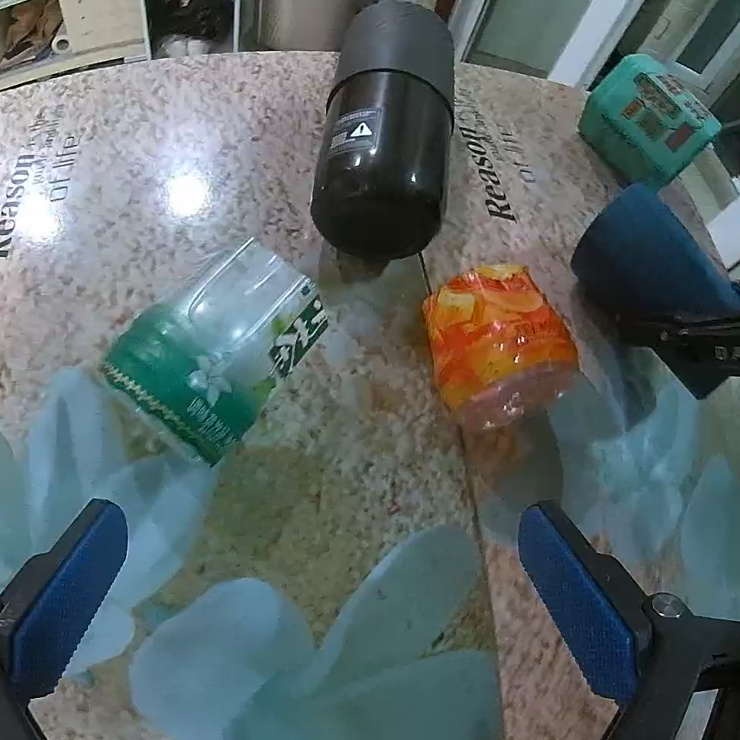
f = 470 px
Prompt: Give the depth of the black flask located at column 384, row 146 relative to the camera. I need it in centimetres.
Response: 19.7 cm.

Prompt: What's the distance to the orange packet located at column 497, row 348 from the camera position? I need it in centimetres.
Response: 17.7 cm.

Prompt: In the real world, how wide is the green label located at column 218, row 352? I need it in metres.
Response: 0.052 m.

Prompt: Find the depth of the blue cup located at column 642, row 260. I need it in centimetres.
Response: 20.4 cm.

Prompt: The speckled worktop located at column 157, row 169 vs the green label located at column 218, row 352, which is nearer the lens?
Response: The green label.

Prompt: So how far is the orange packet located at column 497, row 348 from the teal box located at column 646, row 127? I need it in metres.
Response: 0.258 m.

